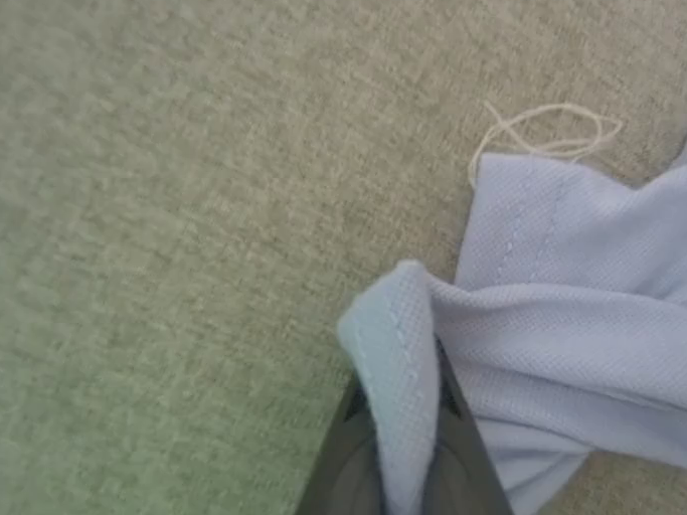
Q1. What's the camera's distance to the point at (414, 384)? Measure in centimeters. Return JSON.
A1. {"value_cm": 6.9}

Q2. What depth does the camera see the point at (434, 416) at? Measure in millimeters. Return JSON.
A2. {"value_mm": 69}

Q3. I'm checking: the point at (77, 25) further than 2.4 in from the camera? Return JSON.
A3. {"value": true}

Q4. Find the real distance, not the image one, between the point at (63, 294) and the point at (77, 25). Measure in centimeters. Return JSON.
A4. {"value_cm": 4.9}

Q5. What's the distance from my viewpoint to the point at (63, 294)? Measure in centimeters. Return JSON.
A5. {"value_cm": 9.6}

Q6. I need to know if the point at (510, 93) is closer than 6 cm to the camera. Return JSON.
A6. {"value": false}

